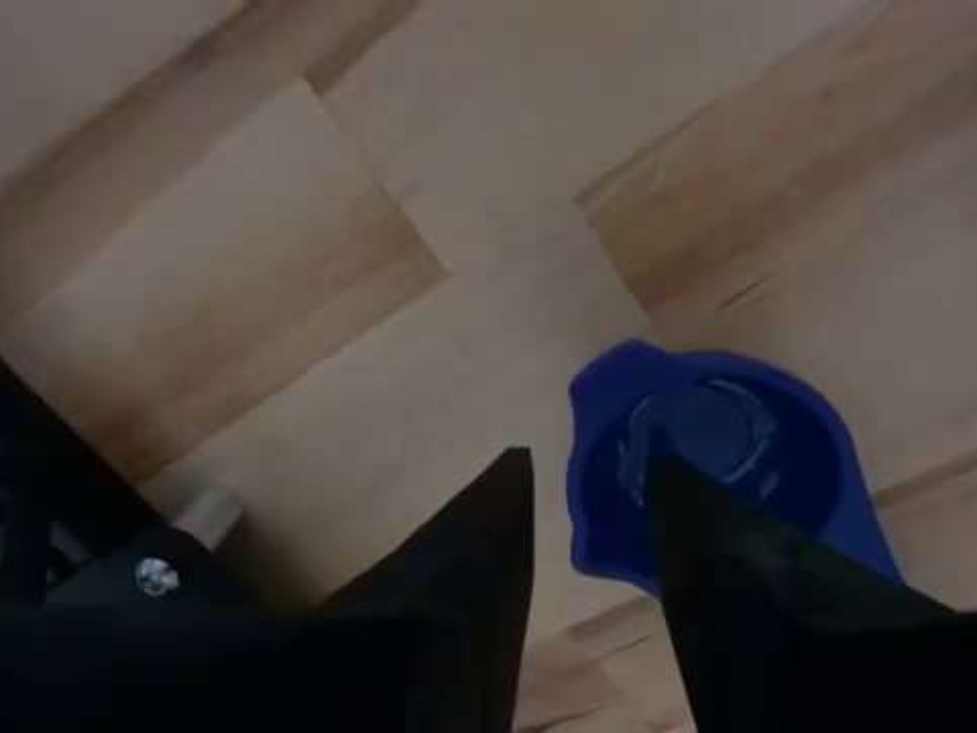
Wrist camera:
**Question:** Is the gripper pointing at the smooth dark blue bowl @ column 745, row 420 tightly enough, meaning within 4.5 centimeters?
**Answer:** yep

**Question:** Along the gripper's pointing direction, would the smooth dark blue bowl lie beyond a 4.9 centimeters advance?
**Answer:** nope

